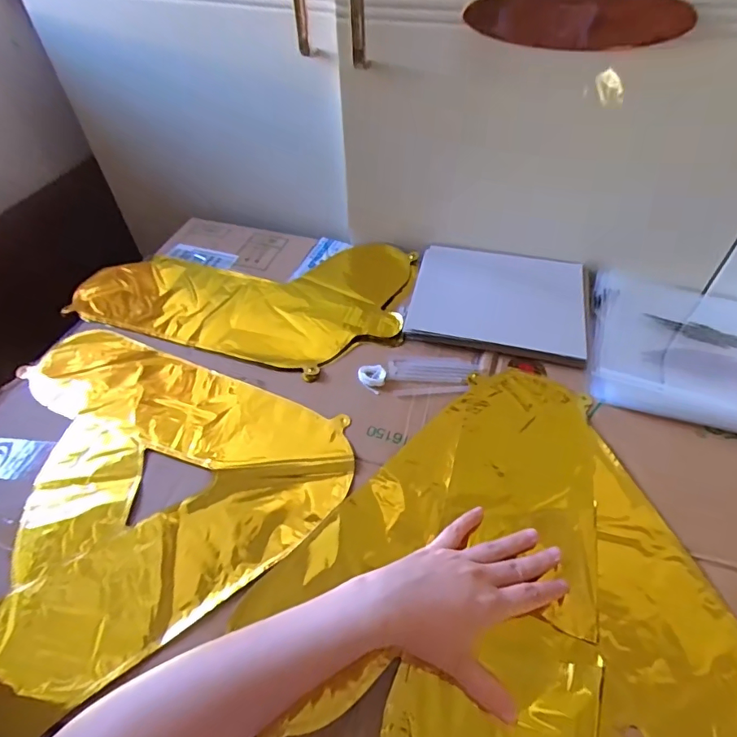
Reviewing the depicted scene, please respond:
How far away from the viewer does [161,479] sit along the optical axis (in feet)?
1.449

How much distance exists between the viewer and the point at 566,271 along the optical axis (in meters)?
0.613

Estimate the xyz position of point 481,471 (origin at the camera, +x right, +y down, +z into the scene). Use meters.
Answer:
(0.103, 0.094, 0.438)

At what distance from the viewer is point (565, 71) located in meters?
0.580

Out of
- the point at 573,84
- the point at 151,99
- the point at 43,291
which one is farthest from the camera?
the point at 151,99

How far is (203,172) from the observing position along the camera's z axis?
1117 millimetres

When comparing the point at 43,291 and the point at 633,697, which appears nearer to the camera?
the point at 633,697

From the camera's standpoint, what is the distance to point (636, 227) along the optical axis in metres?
0.630

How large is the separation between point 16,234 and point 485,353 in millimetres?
721

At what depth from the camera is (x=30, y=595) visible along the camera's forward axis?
383mm

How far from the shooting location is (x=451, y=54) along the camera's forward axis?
551mm

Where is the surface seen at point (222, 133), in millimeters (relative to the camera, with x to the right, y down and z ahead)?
(-337, -542, 1109)

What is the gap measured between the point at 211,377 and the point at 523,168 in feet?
1.554

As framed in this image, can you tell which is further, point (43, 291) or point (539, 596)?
point (43, 291)

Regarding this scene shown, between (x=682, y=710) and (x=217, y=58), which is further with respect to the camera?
(x=217, y=58)

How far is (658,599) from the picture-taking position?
1.210 ft

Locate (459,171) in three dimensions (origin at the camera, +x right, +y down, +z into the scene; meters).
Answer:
(0.117, -0.255, 0.621)

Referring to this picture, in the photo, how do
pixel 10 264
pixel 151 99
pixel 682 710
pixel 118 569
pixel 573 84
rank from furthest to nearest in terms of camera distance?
pixel 151 99 > pixel 10 264 > pixel 573 84 > pixel 118 569 > pixel 682 710

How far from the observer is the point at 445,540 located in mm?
388

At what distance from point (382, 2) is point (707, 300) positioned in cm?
50.8

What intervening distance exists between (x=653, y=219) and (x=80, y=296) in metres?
0.762

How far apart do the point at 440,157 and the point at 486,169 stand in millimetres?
65

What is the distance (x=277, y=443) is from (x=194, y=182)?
87.2cm
